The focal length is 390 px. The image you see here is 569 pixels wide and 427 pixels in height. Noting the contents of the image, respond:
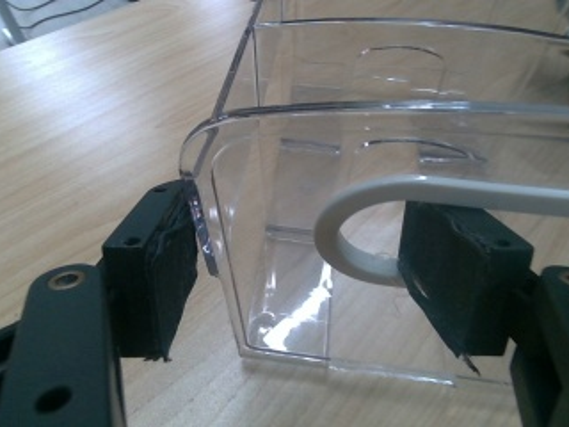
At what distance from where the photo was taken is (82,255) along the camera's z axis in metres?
0.222

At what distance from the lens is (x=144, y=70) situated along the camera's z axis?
34.6 cm

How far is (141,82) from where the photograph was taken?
334mm

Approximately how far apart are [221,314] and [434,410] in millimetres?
110

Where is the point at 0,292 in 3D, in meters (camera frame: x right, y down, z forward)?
(-0.156, 0.044, 0.207)

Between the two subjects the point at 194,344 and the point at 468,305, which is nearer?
the point at 468,305

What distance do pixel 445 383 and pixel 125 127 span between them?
272mm

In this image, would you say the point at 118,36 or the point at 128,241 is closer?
the point at 128,241

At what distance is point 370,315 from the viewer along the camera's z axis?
20.1cm

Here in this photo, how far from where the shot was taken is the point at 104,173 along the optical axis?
0.865 feet

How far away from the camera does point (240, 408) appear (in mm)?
173

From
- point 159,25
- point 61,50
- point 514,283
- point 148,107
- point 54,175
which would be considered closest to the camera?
point 514,283

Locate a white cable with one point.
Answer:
[432, 191]

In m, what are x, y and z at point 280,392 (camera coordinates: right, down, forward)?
(-0.002, 0.082, 0.177)

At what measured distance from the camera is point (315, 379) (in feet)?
0.594

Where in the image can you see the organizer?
(424, 109)

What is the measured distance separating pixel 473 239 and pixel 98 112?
30.8cm

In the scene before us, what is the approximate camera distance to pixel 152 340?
0.081 m

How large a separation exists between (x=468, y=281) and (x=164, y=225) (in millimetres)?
65
